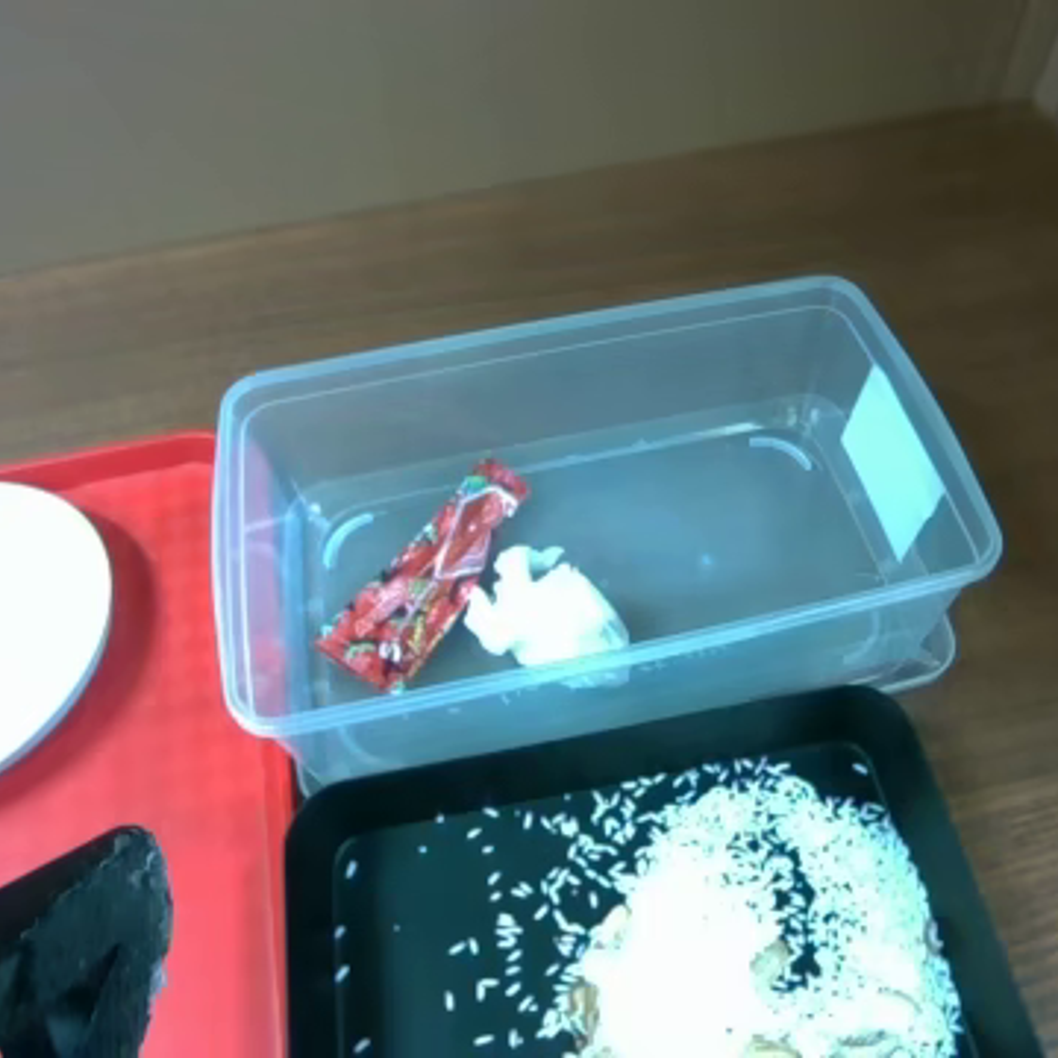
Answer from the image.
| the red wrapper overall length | 13 centimetres |
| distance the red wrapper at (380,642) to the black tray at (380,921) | 12 centimetres |
